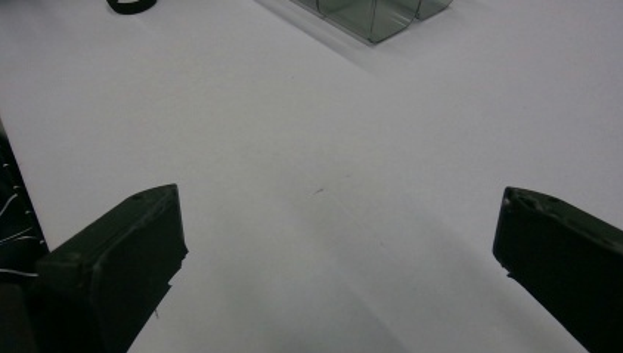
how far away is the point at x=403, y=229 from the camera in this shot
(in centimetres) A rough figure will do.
16
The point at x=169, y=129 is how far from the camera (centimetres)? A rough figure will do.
20
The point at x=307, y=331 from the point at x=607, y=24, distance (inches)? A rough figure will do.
14
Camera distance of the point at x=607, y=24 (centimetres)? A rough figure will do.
29
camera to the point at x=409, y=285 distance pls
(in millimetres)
143
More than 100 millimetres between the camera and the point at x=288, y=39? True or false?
true
